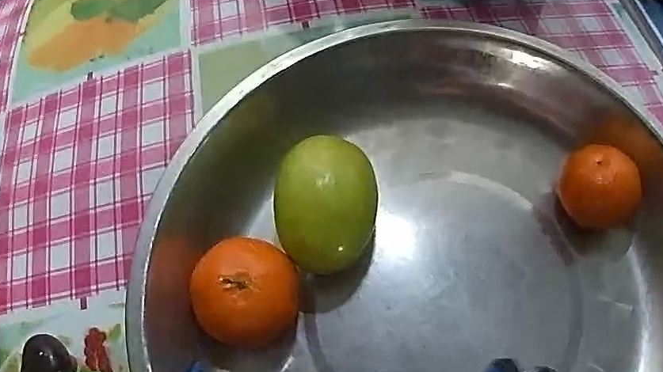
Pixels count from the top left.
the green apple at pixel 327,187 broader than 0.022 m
Yes

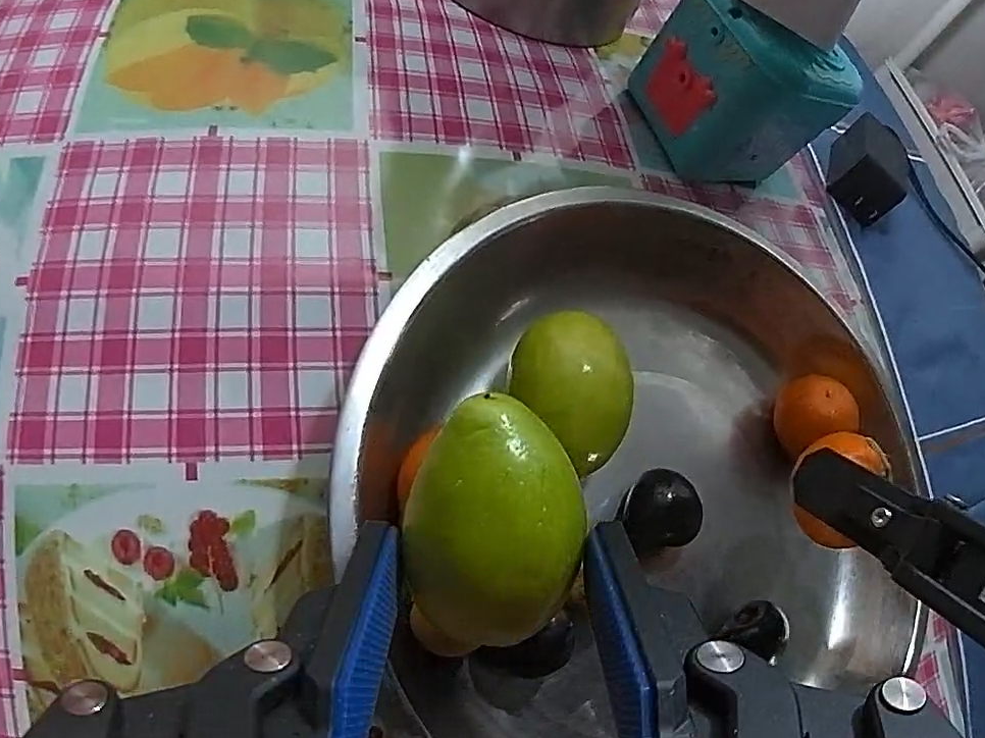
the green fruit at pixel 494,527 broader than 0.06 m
No

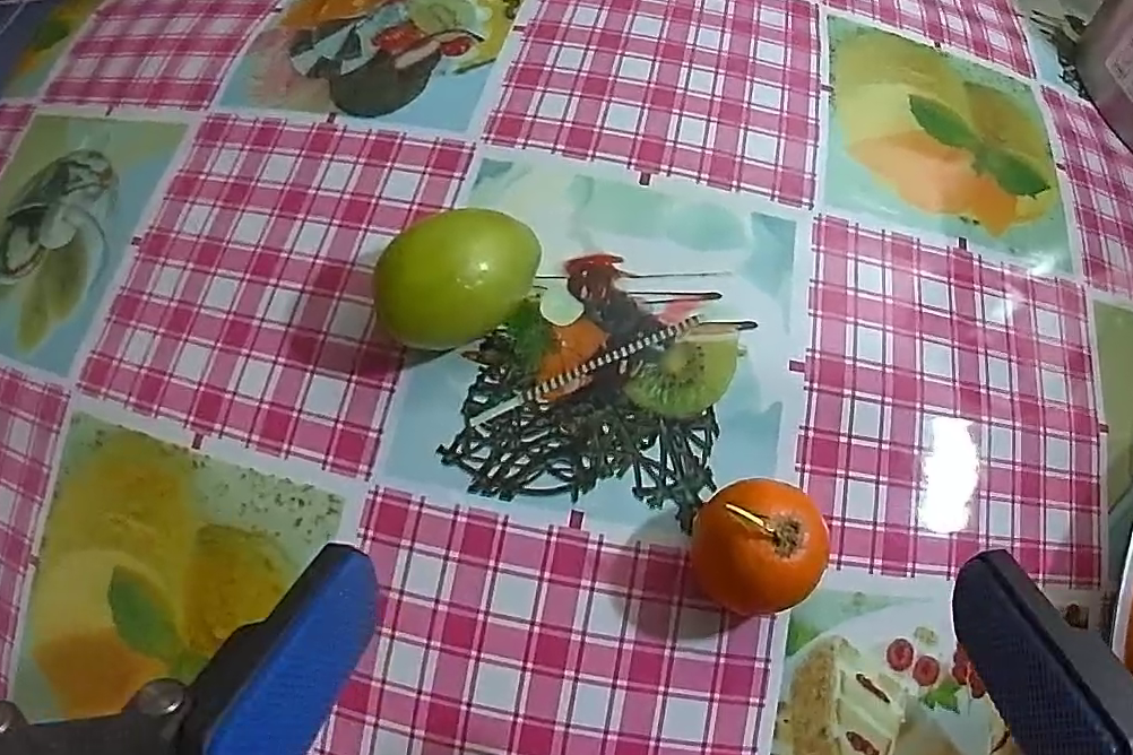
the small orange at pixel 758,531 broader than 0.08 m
No

